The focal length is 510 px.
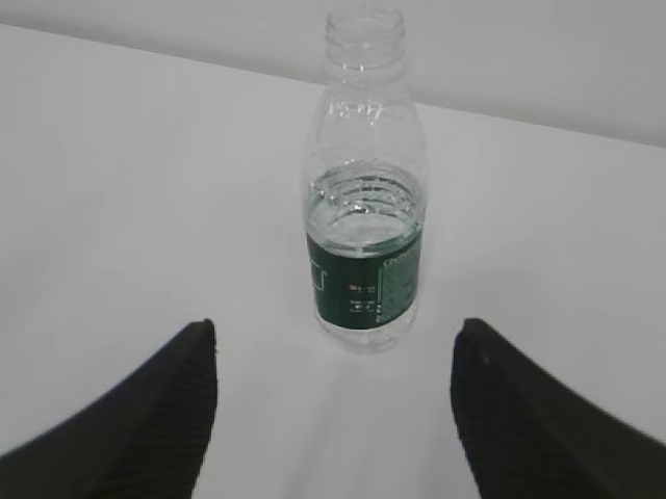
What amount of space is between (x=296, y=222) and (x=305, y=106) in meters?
0.156

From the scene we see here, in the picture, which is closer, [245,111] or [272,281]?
[272,281]

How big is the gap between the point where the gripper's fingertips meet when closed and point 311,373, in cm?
17.1

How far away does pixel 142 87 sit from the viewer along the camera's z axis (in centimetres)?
50.6

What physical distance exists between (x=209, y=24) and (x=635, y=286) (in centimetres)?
45.7

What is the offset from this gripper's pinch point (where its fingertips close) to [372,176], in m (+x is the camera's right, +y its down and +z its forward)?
(0.017, -0.049, 0.100)

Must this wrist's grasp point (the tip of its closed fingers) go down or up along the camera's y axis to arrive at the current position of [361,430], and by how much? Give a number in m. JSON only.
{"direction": "down", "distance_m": 0.076}

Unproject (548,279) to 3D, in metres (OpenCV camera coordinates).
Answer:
(0.136, 0.031, 0.326)

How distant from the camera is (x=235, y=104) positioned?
481 millimetres

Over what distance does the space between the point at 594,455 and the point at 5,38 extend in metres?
0.714

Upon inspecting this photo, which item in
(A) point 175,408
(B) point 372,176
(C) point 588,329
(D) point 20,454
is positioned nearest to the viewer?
(D) point 20,454

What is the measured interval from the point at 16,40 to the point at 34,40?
0.91 inches

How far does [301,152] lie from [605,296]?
9.80 inches

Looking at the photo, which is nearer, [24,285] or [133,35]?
[24,285]

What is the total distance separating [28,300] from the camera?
0.324 m

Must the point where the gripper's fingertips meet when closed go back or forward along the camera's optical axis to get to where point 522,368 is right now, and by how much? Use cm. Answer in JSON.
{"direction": "back", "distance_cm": 2.7}

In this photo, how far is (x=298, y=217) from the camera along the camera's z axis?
37.3 centimetres

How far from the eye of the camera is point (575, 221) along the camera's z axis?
0.362 metres

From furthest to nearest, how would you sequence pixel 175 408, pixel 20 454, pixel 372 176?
pixel 372 176
pixel 175 408
pixel 20 454

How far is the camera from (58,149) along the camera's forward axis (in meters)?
0.437

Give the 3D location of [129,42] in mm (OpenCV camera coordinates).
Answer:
(-237, -218, 593)

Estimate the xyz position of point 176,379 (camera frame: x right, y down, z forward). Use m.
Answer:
(-0.028, 0.026, 0.090)

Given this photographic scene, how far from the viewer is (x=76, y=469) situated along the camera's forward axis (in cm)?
6.4

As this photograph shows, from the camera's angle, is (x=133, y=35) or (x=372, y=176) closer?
(x=372, y=176)

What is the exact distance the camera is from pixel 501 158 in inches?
16.46

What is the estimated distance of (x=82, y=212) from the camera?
0.380 meters

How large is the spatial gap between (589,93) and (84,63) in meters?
0.493
